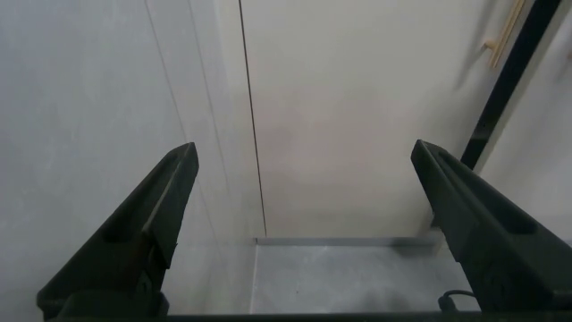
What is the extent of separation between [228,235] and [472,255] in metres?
0.436

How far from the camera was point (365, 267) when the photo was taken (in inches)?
31.26

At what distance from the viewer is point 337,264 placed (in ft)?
2.626

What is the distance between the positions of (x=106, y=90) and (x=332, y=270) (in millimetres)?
734

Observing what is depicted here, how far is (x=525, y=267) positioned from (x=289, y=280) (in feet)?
2.469

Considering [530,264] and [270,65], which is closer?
[530,264]

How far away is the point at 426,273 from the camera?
2.582 ft

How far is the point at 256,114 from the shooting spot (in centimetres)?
56.6

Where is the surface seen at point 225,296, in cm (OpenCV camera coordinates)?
(-9.8, 21.7, 47.8)

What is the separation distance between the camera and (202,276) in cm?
36.2

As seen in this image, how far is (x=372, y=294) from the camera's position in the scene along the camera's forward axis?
2.443 feet

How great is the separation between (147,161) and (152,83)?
6.4 centimetres

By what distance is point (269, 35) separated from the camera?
1.543ft

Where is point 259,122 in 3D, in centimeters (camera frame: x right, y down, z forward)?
(-5.0, -8.4, 57.6)

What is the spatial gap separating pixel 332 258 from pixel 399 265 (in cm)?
18.4

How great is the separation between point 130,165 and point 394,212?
67.9 centimetres

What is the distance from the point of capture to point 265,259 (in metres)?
0.807

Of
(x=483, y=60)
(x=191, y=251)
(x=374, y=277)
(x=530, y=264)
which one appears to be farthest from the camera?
(x=374, y=277)

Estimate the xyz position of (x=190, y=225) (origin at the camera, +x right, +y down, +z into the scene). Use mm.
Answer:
(-105, 68, 323)

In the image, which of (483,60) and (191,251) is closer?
(191,251)

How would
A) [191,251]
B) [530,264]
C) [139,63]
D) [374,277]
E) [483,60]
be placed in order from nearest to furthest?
[530,264]
[139,63]
[191,251]
[483,60]
[374,277]

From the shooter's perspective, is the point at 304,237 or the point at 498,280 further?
the point at 304,237

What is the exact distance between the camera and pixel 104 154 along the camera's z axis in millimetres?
176
